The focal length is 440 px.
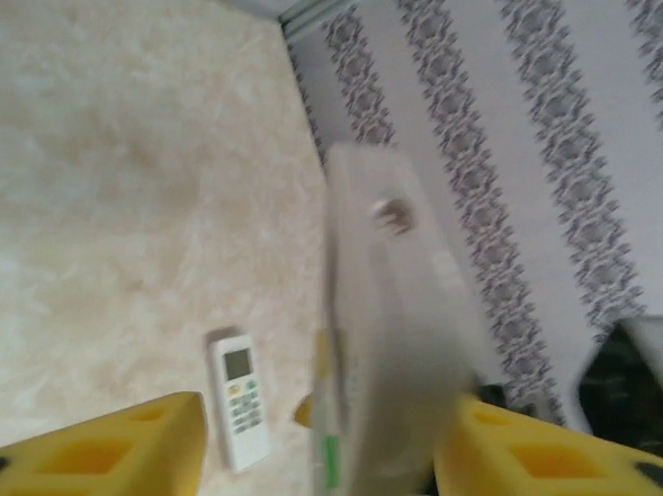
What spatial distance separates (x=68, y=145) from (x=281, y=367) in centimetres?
32.7

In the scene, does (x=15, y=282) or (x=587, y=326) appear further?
(x=587, y=326)

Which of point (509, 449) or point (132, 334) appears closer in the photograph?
point (509, 449)

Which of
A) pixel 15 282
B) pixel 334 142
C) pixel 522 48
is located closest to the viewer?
pixel 15 282

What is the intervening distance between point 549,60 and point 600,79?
2.68 inches

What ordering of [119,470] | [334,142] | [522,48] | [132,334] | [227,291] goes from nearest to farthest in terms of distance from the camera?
[119,470], [132,334], [227,291], [522,48], [334,142]

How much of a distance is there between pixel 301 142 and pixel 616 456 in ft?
2.157

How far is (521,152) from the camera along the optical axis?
0.641 m

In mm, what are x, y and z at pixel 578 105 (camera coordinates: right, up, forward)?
(327, 190, 598)

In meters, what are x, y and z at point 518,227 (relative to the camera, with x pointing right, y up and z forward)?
(0.274, 0.030, 0.659)

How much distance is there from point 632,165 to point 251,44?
540 mm

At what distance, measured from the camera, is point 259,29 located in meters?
0.665

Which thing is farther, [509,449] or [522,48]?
[522,48]

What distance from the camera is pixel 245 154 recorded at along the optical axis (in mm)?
568

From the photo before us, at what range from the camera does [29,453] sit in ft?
0.206

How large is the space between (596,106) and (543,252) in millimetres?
205

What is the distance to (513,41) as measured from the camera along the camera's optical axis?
0.623 metres

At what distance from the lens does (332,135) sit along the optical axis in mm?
787

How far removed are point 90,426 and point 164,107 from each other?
1.513 ft

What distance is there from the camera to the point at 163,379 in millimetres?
395

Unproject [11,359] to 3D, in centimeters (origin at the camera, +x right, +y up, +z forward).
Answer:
(-22.5, -7.8, 29.9)

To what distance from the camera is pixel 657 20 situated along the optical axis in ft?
1.785

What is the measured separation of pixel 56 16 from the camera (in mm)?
390
